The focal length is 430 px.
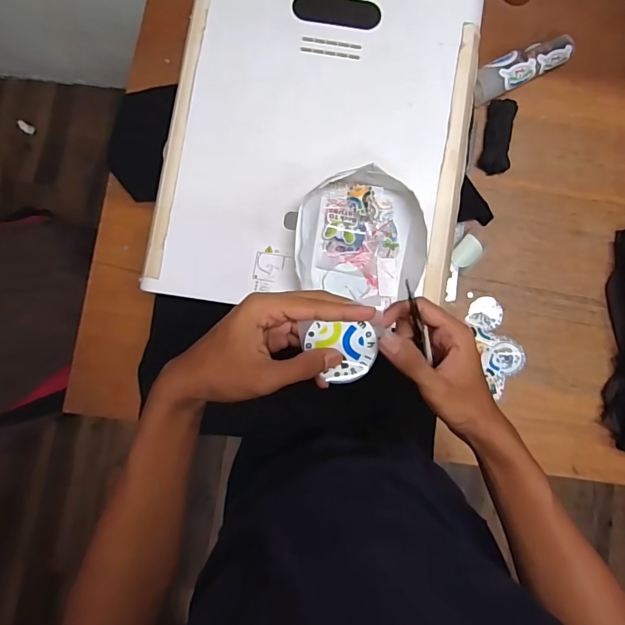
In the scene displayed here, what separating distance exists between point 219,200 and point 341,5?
32.1 centimetres

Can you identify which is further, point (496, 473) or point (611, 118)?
point (611, 118)

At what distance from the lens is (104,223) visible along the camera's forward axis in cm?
75.2

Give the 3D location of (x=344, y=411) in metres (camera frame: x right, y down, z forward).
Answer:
(0.055, 0.159, 0.722)

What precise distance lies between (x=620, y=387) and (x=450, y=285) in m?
0.319

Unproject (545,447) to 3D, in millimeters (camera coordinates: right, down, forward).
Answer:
(389, 222, 709)

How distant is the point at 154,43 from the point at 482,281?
0.721 metres

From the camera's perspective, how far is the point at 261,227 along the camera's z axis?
0.572m

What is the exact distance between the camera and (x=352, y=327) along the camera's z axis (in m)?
0.359

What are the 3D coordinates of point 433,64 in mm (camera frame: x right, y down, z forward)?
(165, -338, 544)

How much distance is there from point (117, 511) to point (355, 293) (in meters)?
0.331

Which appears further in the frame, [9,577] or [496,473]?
[9,577]

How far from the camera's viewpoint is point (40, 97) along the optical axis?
161.9 centimetres

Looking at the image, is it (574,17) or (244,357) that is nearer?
(244,357)

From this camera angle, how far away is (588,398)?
70.2 cm

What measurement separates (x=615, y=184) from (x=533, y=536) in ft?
2.055

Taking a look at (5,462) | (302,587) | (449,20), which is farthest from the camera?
(5,462)

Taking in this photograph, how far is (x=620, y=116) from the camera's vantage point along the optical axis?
696mm

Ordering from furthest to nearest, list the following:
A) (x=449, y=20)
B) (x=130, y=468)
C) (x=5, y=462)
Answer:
(x=5, y=462) → (x=449, y=20) → (x=130, y=468)

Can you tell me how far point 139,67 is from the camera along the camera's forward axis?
2.482 feet

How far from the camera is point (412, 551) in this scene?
36.4 cm

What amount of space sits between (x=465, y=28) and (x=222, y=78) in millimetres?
345

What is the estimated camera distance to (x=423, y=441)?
70.3 centimetres
